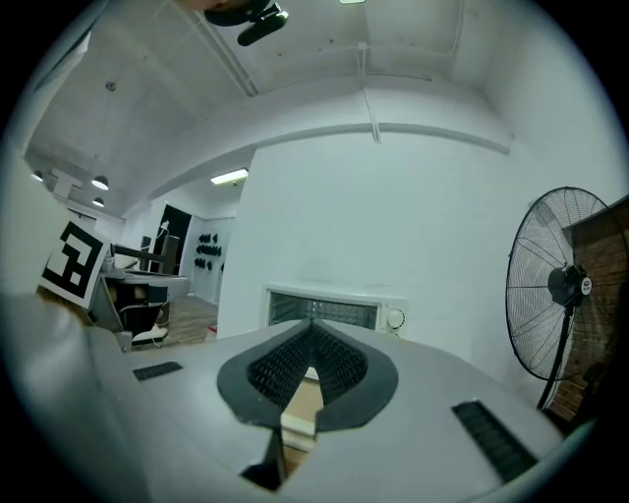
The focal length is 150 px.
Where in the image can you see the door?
(297, 408)

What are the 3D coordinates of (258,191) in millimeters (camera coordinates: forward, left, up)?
(1008, 406, 412)

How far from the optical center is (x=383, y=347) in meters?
0.07

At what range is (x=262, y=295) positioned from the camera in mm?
429

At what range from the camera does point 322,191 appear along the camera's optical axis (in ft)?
2.83

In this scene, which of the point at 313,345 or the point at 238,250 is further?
the point at 238,250

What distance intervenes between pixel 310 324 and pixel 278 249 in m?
0.78

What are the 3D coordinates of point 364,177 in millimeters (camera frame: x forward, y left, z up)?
(812, -294, 418)

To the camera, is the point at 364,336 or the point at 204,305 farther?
the point at 204,305

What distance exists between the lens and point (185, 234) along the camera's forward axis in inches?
130.97

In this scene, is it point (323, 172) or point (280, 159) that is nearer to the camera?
point (323, 172)

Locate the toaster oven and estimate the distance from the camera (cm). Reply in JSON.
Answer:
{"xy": [334, 311], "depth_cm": 59.4}

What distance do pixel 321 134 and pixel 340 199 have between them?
0.62 metres

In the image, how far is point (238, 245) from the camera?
0.95 meters

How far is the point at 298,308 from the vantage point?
0.62m

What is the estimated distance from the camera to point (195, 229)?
3500 millimetres

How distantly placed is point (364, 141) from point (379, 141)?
0.11m

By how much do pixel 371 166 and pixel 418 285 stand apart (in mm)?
724

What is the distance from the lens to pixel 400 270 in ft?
2.17
